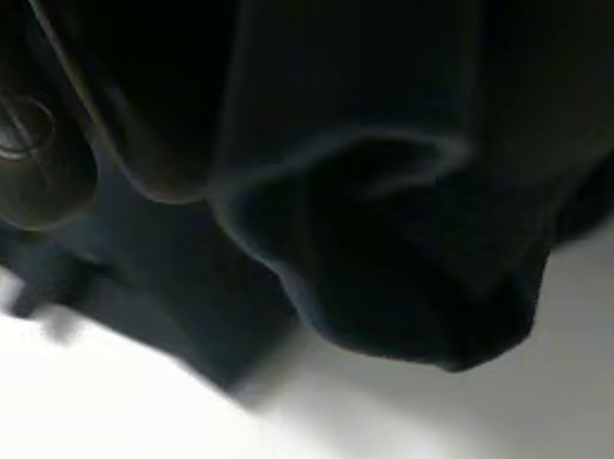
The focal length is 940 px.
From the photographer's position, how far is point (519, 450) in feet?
0.472

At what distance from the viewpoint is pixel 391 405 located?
0.538 feet

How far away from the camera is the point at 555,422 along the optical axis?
14.2 centimetres

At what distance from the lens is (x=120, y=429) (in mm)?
216

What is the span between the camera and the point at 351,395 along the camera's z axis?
171mm

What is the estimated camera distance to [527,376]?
0.489ft

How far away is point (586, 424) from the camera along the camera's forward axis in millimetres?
139
